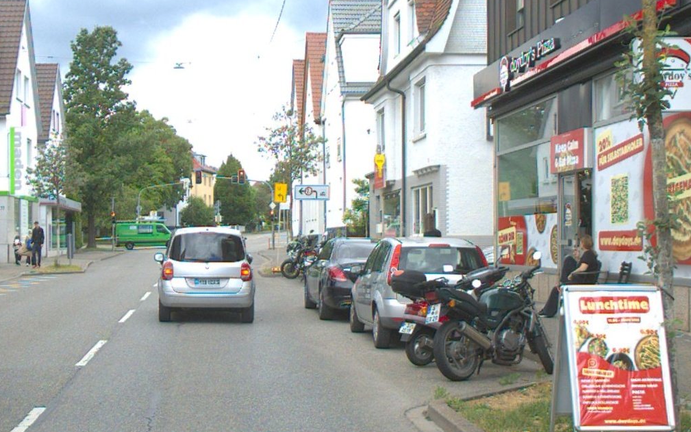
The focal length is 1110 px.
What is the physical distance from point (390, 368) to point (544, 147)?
1354cm

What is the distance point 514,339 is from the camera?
12.1 meters

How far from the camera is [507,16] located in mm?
24047

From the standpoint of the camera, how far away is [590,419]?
7.02m

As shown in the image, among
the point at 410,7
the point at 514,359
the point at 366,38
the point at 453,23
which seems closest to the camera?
the point at 514,359

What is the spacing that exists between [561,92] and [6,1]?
4156 cm

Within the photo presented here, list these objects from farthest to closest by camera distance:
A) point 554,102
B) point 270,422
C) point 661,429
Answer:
point 554,102 → point 270,422 → point 661,429

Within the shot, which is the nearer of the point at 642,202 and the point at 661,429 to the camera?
the point at 661,429

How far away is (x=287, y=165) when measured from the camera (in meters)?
40.1

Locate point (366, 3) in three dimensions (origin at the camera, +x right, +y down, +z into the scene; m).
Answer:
(1.00, -10.03, 55.20)

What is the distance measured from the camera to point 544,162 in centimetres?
2525

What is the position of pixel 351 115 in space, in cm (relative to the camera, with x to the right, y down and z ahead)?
(26, -438, 5092)

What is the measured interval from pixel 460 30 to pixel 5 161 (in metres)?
27.4

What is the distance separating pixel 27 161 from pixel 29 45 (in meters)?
8.64

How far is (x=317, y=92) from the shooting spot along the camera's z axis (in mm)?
63753

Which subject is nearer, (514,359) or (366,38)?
(514,359)

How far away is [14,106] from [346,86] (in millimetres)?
16171

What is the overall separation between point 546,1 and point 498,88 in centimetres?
243

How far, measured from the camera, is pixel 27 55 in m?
56.6

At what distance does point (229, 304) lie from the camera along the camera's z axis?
18049 millimetres

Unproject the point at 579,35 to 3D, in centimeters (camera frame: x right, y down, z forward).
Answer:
(383, -284, 1875)

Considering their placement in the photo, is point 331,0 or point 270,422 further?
point 331,0

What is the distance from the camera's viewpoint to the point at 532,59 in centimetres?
2120
